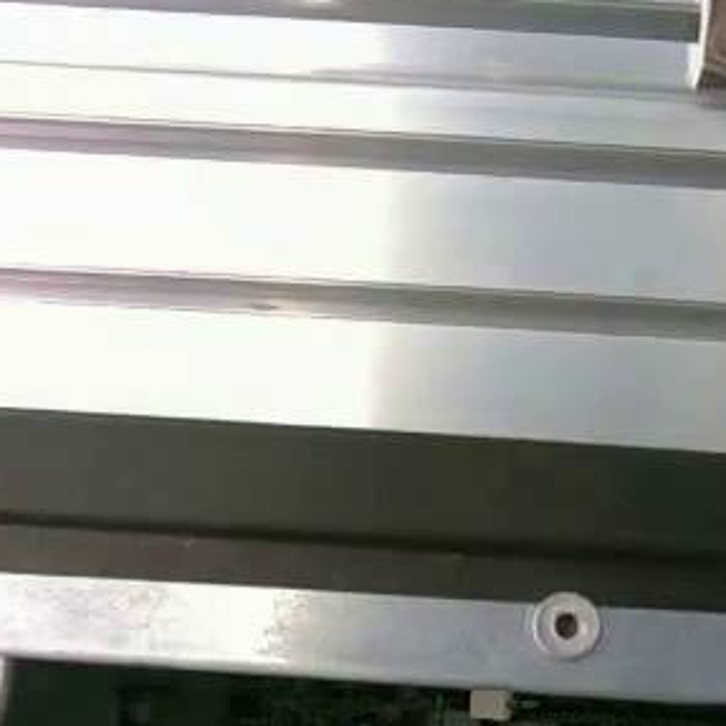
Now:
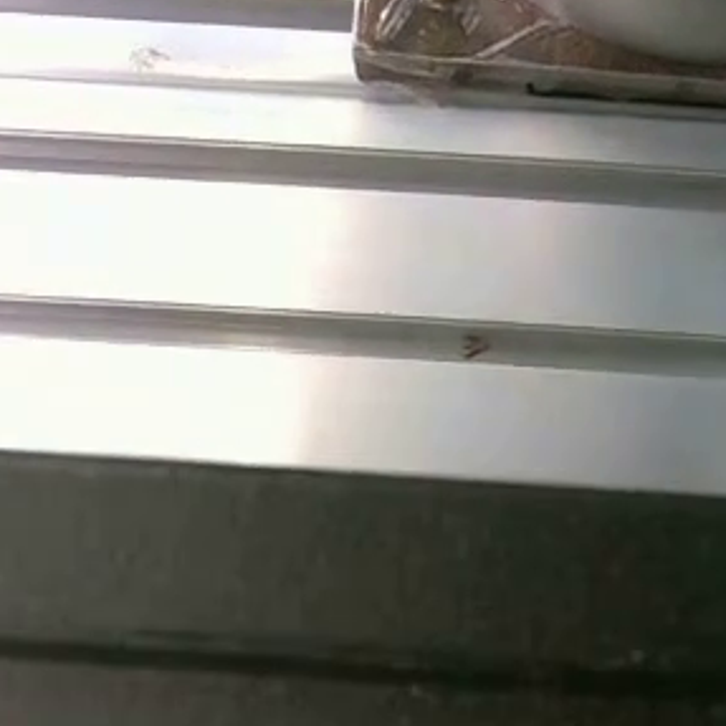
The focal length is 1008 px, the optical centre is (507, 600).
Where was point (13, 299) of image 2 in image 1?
[392, 287]
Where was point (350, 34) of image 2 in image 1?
[695, 45]
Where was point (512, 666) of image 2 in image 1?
moved
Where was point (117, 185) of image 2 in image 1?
[481, 183]
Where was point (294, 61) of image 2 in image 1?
[638, 69]
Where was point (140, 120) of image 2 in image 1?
[499, 122]
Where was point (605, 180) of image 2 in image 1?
out of view
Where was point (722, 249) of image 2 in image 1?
out of view
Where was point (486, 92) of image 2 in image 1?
out of view
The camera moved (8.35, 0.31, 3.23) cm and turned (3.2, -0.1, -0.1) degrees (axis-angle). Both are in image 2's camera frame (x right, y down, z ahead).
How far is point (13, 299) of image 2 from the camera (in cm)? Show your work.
Match in image 1: (392, 287)
Lens distortion: small
Corrected for the turn = (392, 287) rotated by (-3.2, 0.1, 0.1) degrees = (396, 348)
Shift in x = 396 − 13 = 383 px
Pixels from centre = 396 − 507 = -111 px
Depth = (focal length × move right − pixels from centre × move ahead) / shift = (1008 × 8.35 − (-111) × 3.23) / 383 = (8416.8 − (-358.53)) / 383 = 8775.33 / 383 = 22.9 cm
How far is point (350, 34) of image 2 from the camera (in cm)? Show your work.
Match in image 1: (695, 45)
Lens distortion: too large to triangulate
Depth by eye ≈ 23.2 cm
